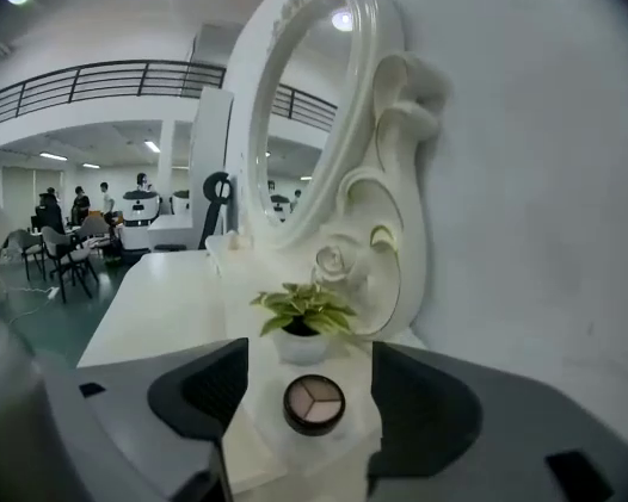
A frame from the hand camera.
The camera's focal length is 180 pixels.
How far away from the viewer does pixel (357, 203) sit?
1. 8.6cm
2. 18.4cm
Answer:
2
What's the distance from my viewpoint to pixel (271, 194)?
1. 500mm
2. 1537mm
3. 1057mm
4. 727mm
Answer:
1
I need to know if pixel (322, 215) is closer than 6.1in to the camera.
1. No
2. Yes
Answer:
1
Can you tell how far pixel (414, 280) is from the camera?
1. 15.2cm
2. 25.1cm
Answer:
1
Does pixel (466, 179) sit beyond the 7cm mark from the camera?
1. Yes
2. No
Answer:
1
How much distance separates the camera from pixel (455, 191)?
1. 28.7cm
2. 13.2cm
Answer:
2
